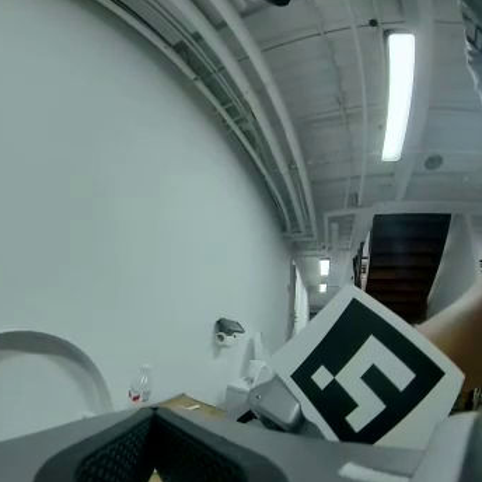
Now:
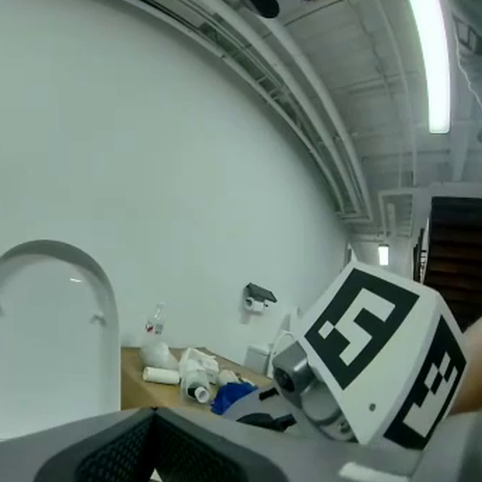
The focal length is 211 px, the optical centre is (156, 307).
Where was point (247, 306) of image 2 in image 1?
[219, 341]
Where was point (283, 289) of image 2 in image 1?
[245, 315]
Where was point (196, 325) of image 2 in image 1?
[174, 373]
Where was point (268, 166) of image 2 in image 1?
[230, 194]
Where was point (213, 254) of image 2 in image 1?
[186, 294]
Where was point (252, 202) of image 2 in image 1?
[218, 233]
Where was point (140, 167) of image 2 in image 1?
[110, 198]
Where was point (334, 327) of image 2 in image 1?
moved
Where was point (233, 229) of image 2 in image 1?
[202, 264]
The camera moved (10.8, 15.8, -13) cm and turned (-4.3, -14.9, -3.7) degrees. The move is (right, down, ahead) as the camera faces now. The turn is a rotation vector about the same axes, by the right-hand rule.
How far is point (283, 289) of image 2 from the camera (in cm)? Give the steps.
Match in image 1: (245, 315)
Lens distortion: too large to triangulate
Estimated depth ≈ 151.6 cm
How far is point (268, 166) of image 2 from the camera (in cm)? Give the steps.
Match in image 1: (230, 194)
Lens distortion: too large to triangulate
Estimated depth ≈ 125.7 cm
